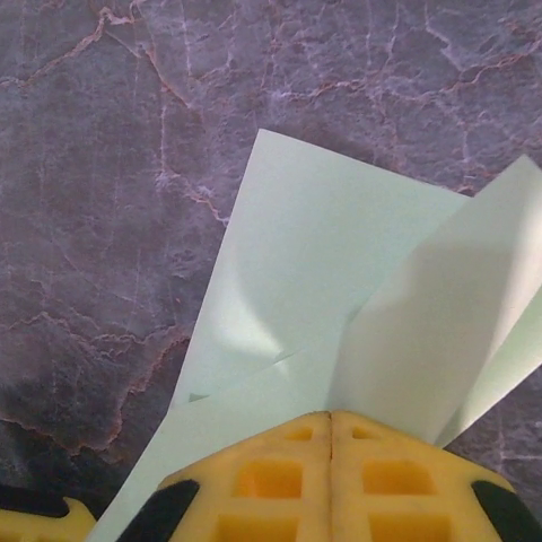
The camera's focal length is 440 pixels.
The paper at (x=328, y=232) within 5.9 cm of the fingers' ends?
yes
